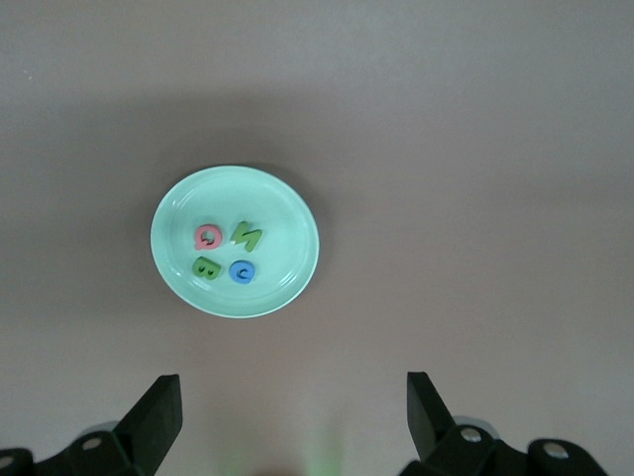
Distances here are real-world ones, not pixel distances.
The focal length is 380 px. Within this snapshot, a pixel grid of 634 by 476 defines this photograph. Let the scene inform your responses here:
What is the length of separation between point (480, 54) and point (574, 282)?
340mm

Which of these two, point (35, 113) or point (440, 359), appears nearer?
point (35, 113)

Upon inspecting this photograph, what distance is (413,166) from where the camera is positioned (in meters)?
0.456

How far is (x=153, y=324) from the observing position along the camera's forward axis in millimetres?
522

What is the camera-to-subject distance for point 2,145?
42.0 centimetres

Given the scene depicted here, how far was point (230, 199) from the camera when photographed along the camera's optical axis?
1.496 feet

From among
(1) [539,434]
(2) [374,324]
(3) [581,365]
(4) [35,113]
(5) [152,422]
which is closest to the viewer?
(5) [152,422]

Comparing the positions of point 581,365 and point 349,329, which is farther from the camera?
point 581,365

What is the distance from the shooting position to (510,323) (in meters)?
0.555

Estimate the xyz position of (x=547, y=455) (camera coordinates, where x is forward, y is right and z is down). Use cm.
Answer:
(9.3, 5.6, 5.3)

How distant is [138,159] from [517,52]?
0.437 metres

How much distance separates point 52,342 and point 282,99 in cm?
45.4

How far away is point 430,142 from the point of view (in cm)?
44.5

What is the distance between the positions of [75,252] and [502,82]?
54.5cm

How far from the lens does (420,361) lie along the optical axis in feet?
1.880

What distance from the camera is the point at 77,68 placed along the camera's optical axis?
39.5 cm

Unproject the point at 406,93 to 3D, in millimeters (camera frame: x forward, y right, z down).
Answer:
(423, 97, -161)
